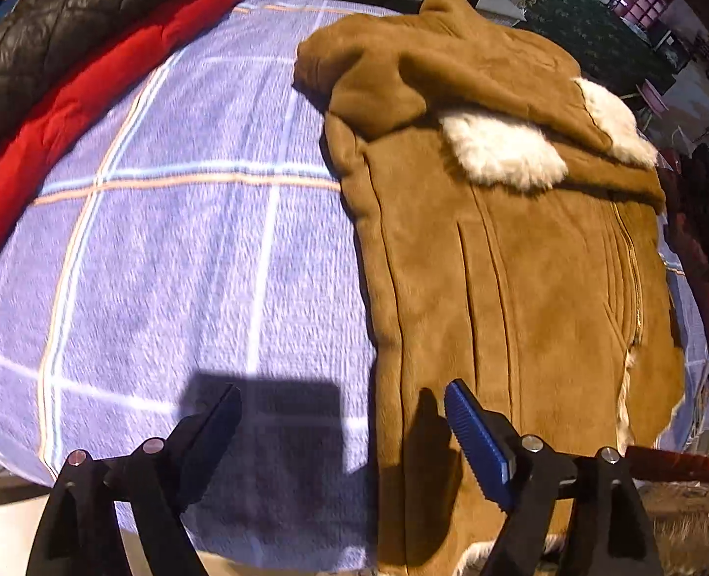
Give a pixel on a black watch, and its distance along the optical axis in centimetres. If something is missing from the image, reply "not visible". not visible
How far off is the surface at (403, 545) from whoever took this picture, in centimetres? Leave out the unit. 10.5
Give a pixel on a brown suede coat, and its distance along the optical axis in centimetres. If something is missing from the image, reply "not visible". (518, 290), 17.1 centimetres
